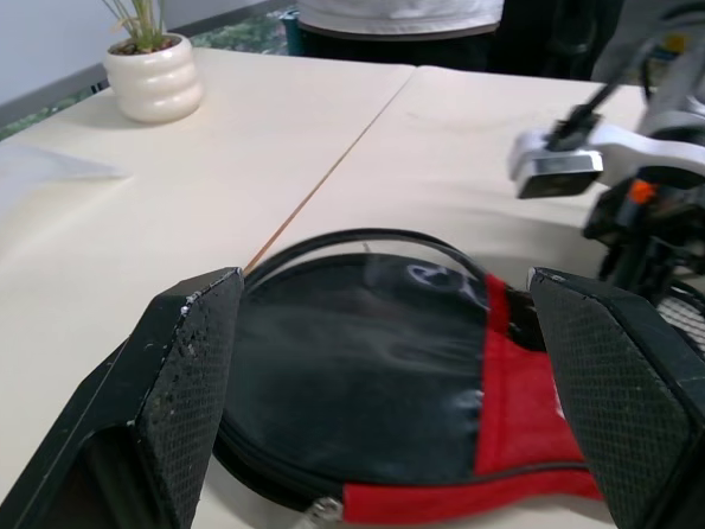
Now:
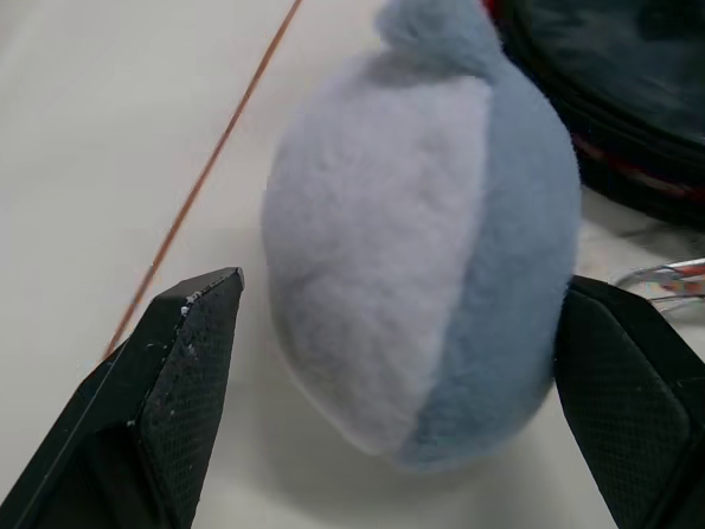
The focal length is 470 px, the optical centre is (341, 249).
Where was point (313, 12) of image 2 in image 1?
hidden
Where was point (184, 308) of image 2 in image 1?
on the gripper
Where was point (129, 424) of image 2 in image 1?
on the gripper
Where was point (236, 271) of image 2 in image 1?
on the gripper
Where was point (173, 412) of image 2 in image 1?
on the gripper
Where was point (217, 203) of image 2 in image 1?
hidden
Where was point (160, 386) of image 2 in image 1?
on the gripper
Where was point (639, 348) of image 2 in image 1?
on the gripper
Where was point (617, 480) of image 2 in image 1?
on the gripper
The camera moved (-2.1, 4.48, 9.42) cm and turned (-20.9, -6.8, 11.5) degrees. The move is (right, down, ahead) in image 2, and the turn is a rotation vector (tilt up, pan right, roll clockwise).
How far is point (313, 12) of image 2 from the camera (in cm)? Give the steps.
Same point in image 1: hidden, so can't triangulate
Depth by eye ≈ 19.8 cm
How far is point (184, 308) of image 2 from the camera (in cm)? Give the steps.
Same point in image 1: it moves with the camera, so can't triangulate
Depth by eye ≈ 7.4 cm
